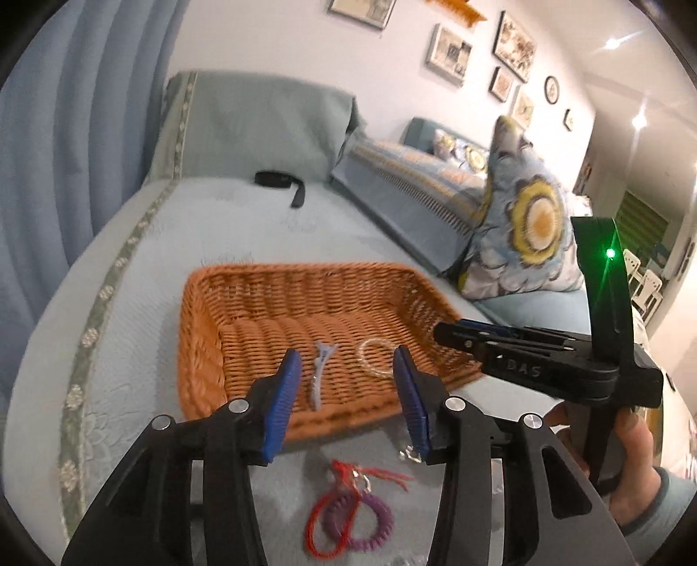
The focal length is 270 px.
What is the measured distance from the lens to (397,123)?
1.23 metres

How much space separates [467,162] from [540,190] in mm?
920

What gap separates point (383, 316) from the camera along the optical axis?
1.157 ft

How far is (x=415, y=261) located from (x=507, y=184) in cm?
28.4

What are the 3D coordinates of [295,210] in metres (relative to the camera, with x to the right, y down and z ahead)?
(-0.138, -0.200, 0.668)

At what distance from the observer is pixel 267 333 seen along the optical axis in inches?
10.82

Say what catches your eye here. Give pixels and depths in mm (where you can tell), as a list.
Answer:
- purple coiled band (370,520)
- red coiled band (325,529)
- pale blue hair clip (316,388): 230 mm
- floral cushion (523,226): 421 mm
- red tasselled charm (344,474): 172 mm

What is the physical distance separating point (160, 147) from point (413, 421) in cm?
110.4

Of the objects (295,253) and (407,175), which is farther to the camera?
(407,175)

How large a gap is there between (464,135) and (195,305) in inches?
70.31

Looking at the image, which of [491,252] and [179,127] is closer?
[491,252]

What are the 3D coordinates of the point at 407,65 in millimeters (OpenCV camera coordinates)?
(313, -1173, 1025)

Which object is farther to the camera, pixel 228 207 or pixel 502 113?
pixel 502 113

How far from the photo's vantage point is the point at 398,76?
105.7cm

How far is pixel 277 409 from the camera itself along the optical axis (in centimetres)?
7.9

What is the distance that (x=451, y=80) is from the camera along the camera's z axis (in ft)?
3.73

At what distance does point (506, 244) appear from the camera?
44.3cm

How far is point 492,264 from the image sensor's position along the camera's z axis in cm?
46.7
